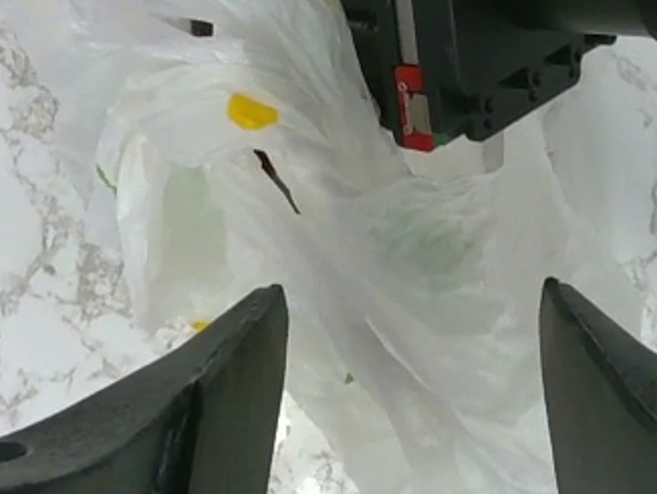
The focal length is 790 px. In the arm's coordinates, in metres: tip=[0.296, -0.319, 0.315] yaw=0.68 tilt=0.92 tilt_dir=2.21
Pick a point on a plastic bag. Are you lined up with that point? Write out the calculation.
Plastic bag: at (414, 273)
Going straight down, the gripper lands at: (401, 286)
Gap right in the image ≈ 0.003 m
Gap up in the image ≈ 0.002 m
Image right, in the arm's axes = (cos(yaw), sin(yaw)) = (cos(0.68), sin(0.68)) = (0.778, 0.629)
Image up, in the arm's axes = (-sin(yaw), cos(yaw)) = (-0.629, 0.778)
Move = gap right * image right + gap up * image up = 0.003 * (0.778, 0.629) + 0.002 * (-0.629, 0.778) = (0.001, 0.003) m
New position = tip + move = (0.296, -0.319) + (0.001, 0.003) = (0.297, -0.316) m
Length of the move = sqrt(0.001^2 + 0.003^2) = 0.003 m
Lined up (within 0.02 m)? 0.003 < 0.02, so yes
